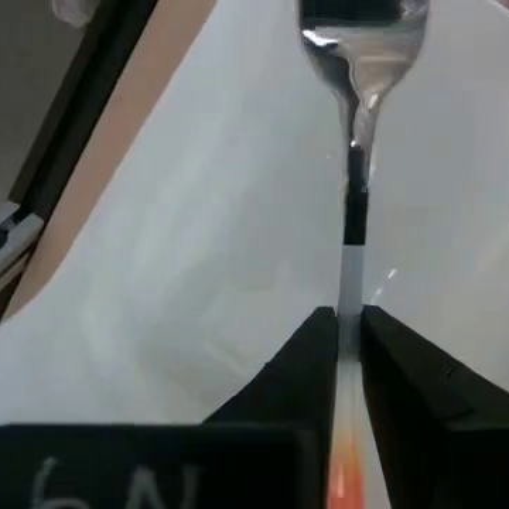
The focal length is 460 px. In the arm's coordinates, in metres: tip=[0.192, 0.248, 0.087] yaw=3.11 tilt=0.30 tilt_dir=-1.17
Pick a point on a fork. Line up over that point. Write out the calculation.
Fork: pixel (357, 85)
Where the gripper would land: (363, 277)
Error right in the image ≈ -0.001 m
Error up in the image ≈ 0.052 m
Image right, in the arm's axes = (cos(yaw), sin(yaw)) = (cos(3.11), sin(3.11)) = (-1.000, 0.032)
Image up, in the arm's axes = (-sin(yaw), cos(yaw)) = (-0.032, -1.000)
Move = error right × image right + error up × image up = -0.001 × (-1.000, 0.032) + 0.052 × (-0.032, -1.000) = (-0.001, -0.052) m
Target = tip + move = (0.192, 0.248) + (-0.001, -0.052) = (0.191, 0.196) m
Distance to move = √((-0.001)² + (-0.052)²) = 0.052 m
Lined up before the move (within 0.02 m)? 0.052 ≥ 0.02, so no
